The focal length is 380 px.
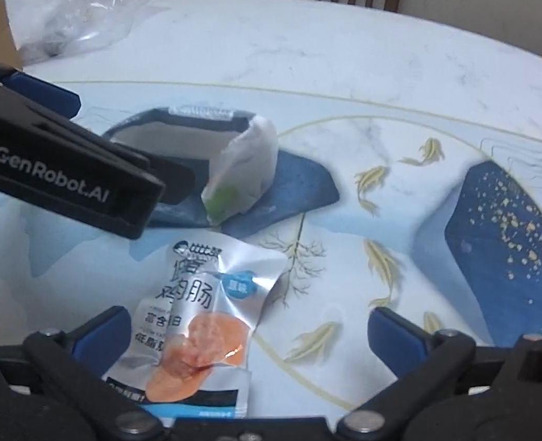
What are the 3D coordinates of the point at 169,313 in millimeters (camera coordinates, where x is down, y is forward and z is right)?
(46, 182, -50)

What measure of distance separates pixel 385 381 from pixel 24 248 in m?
0.230

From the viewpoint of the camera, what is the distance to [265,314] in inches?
7.76

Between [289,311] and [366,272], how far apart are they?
5.1 centimetres

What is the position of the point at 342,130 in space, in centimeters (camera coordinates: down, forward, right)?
(-7.3, 30.5, 5.8)

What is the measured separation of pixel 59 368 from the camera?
0.067 meters

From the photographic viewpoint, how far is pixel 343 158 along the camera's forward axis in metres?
0.281

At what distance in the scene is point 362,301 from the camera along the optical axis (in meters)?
0.203

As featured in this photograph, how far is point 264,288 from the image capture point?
0.184m

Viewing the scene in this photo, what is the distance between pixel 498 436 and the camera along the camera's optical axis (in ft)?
0.158

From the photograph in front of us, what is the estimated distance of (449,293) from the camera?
0.677ft

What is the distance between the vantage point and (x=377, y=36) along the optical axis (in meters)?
0.453

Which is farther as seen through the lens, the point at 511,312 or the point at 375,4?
the point at 375,4

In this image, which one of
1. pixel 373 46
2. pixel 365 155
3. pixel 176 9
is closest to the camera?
pixel 365 155

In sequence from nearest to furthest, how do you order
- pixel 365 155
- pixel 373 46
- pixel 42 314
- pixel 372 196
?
1. pixel 42 314
2. pixel 372 196
3. pixel 365 155
4. pixel 373 46

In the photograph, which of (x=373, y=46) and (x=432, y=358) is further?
(x=373, y=46)

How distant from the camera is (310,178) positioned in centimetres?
26.6

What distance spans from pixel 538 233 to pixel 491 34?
45.02 inches

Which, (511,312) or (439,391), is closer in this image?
(439,391)

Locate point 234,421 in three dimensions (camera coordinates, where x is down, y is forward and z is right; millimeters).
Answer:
(33, 57, -6)

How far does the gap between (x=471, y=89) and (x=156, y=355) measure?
1.327ft

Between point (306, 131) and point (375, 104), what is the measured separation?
8.3cm

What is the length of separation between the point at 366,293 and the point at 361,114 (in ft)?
0.583
